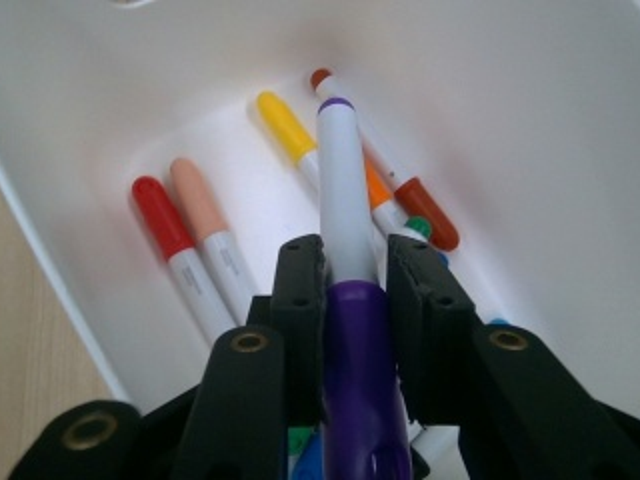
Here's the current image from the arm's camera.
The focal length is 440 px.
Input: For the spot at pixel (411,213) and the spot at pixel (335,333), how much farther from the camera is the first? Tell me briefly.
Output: Approximately 16.3 centimeters.
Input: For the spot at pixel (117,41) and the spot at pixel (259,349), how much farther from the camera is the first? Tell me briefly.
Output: Approximately 10.9 centimeters.
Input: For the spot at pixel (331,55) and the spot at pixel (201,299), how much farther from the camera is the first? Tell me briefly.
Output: Approximately 3.6 centimeters.
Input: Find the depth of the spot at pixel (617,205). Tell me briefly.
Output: 17.9 centimeters or so.
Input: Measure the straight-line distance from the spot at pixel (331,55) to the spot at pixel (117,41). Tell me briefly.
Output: Just about 12.7 centimeters.
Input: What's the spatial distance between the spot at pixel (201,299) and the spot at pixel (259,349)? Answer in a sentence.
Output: The distance is about 16.6 centimeters.
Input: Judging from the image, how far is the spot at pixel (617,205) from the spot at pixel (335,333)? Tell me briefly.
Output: Roughly 15.1 centimeters in a straight line.
